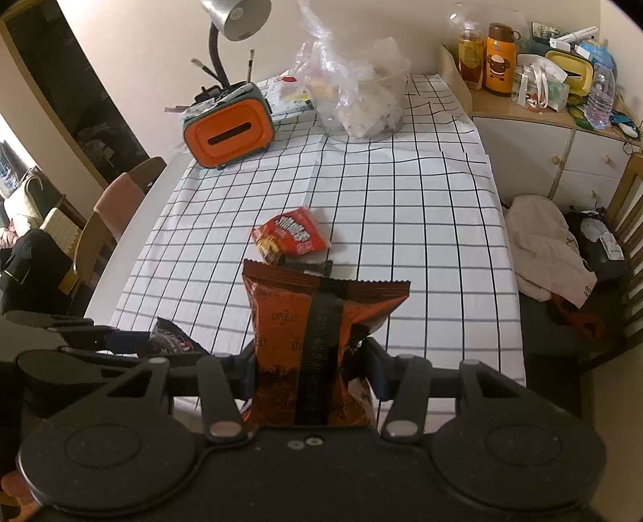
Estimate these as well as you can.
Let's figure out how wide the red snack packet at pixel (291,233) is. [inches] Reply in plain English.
Measured across, the red snack packet at pixel (291,233) comes to 3.8 in.
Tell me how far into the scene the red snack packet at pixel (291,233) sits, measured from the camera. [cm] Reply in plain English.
Measured from the camera, the red snack packet at pixel (291,233) is 44.1 cm away.
